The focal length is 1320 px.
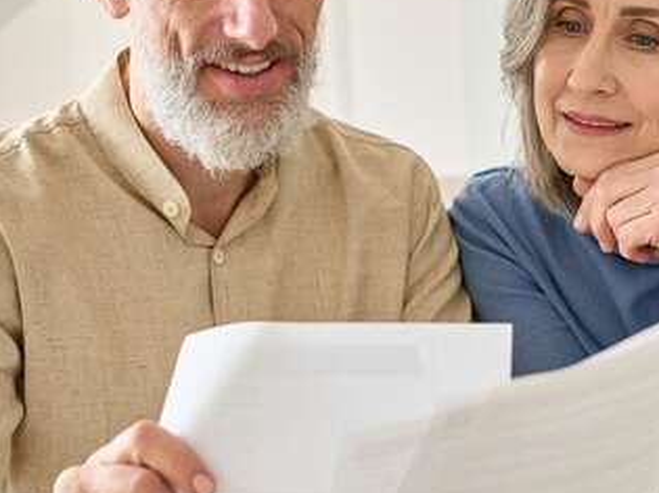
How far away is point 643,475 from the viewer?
2.66 feet

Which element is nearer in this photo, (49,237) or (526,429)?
(526,429)

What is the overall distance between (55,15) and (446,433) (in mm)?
5949

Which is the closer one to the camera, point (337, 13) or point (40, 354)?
point (40, 354)

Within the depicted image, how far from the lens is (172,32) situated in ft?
4.27

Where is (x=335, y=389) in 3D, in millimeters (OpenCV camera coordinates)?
(4, 79, 746)

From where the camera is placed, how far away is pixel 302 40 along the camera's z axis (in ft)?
4.37

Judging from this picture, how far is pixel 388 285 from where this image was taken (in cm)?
145

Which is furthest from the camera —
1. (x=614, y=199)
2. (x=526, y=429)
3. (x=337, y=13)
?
(x=337, y=13)

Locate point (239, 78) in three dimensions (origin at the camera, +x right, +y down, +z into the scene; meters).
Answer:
(-0.09, -0.16, 1.31)

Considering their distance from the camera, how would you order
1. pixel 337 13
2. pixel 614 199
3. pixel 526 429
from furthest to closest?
pixel 337 13
pixel 614 199
pixel 526 429

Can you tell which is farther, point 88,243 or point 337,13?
point 337,13

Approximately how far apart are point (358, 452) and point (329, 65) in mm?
5897

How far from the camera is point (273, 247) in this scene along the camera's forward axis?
1.42 meters

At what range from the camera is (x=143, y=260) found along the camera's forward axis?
138 cm

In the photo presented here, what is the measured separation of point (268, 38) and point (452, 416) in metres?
0.67

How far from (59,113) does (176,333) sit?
273 millimetres

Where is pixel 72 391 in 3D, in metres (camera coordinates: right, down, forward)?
(-0.25, 0.14, 1.35)

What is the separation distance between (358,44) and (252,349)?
5.85 m

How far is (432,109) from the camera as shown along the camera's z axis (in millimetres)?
6491

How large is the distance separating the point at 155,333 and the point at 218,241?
114 mm

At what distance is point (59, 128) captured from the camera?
1.43m

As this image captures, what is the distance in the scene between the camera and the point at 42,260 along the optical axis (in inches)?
53.0
